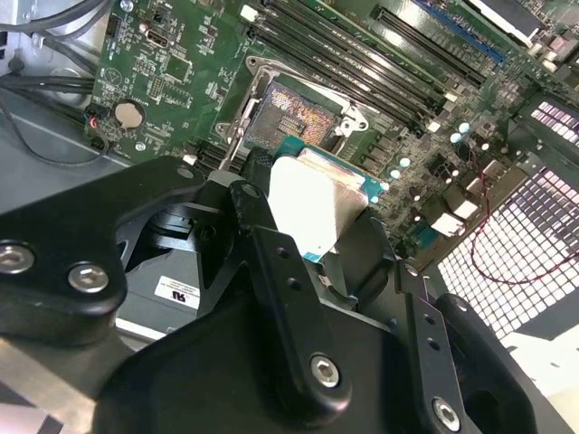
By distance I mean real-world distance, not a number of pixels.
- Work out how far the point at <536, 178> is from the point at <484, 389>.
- 217mm
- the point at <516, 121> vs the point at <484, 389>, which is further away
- the point at <516, 121>
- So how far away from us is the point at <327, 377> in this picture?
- 61mm
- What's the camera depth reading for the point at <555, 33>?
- 237mm
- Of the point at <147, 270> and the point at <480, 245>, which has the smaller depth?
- the point at <147, 270>
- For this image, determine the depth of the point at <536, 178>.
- 253mm
